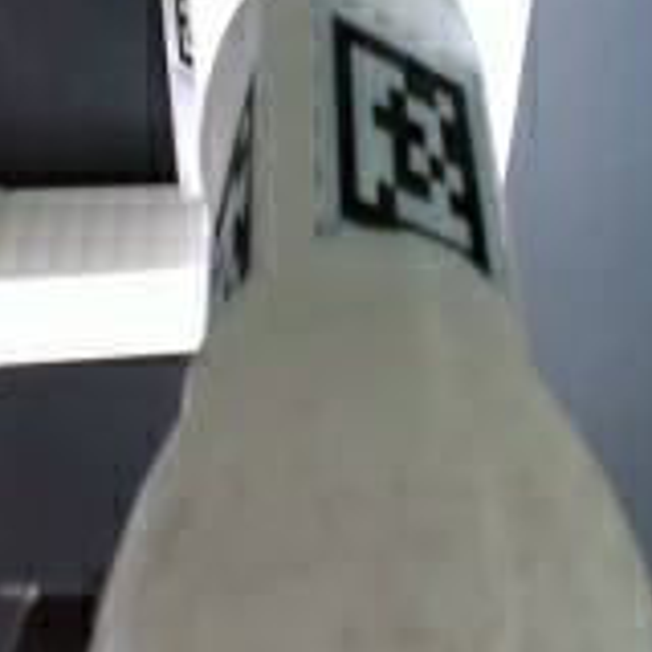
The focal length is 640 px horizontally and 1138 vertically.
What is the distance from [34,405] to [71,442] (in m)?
0.018

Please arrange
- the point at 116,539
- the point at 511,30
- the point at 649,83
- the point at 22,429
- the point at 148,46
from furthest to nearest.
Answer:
the point at 116,539, the point at 22,429, the point at 649,83, the point at 148,46, the point at 511,30

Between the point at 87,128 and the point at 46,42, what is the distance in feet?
0.067

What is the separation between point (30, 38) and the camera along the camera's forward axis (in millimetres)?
206

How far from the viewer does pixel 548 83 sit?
234 millimetres

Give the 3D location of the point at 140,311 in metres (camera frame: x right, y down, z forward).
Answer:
(-0.062, -0.003, 0.213)

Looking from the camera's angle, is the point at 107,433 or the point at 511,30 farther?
the point at 107,433

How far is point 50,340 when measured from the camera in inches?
8.41

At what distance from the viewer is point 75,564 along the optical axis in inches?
11.87

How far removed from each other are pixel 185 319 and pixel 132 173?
0.039 meters

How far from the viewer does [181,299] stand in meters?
0.213

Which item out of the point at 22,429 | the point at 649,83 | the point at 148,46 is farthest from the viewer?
the point at 22,429

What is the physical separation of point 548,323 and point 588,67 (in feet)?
0.225

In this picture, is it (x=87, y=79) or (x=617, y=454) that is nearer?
(x=87, y=79)

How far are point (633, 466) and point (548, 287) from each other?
89 mm

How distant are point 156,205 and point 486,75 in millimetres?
113

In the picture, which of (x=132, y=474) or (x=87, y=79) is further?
(x=132, y=474)

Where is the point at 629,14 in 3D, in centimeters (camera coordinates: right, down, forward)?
(10.7, -6.2, 22.7)

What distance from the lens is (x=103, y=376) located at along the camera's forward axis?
26.2cm

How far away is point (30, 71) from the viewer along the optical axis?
210mm

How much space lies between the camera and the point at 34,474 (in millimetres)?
278

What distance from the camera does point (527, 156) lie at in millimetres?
245

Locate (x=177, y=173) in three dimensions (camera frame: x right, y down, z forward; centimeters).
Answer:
(-5.4, -3.1, 23.0)
